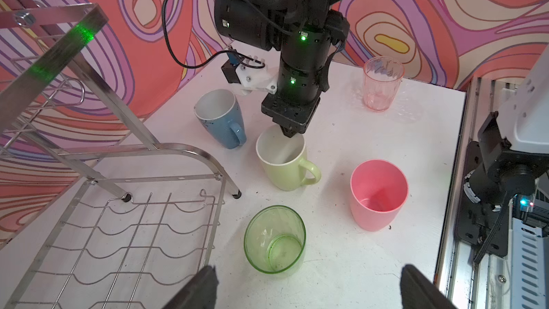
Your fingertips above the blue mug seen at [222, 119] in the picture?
No.

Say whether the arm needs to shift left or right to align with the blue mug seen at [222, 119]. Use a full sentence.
Relative to my fingers, the blue mug seen at [222, 119] is on my left.

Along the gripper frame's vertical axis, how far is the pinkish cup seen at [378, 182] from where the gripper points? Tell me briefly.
Shift 12.9 cm down.

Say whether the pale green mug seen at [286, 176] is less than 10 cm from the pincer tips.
No.

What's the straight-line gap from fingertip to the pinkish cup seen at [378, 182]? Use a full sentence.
Measured from the fingertips, the pinkish cup seen at [378, 182] is 30.8 cm away.

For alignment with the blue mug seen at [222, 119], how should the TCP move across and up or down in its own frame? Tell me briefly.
Go 15.6 cm to the left and 6.1 cm down.

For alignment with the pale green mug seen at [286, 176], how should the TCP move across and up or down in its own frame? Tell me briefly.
You'd move 3.3 cm to the left and 13.2 cm down.

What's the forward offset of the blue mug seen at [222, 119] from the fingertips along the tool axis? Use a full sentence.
Depth-wise, along the approach, the blue mug seen at [222, 119] lies in front of the fingers by 34.9 cm.

